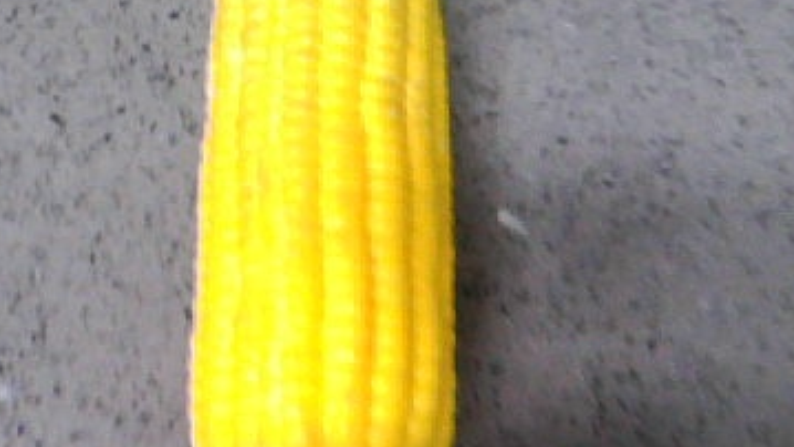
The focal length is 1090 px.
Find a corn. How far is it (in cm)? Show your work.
Location: (326, 317)
Opposite edges: (202, 168), (450, 168)
Span in the image = 450 − 202 = 248 px
Actual span ≈ 4.8 cm
Depth = focal length × actual span / span in the image = 1090 × 4.8 / 248 = 21.1 cm
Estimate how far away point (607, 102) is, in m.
0.250
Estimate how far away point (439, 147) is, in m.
0.213
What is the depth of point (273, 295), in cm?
19.7
